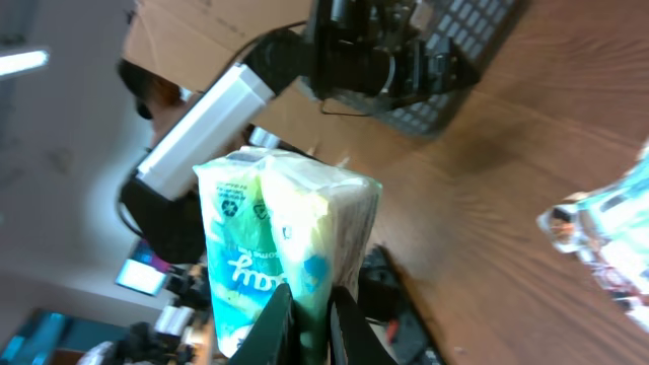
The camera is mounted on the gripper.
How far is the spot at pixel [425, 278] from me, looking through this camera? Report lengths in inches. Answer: 22.3 in from the camera.
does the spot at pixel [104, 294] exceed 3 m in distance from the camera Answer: yes
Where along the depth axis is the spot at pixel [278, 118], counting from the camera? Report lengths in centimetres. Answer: 97.3 cm.
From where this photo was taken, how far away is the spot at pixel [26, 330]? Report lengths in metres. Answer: Roughly 3.370 m from the viewpoint.
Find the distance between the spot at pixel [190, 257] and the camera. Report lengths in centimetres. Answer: Roughly 41.8 cm.
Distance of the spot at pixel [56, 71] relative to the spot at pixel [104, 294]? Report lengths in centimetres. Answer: About 241.8 cm apart.
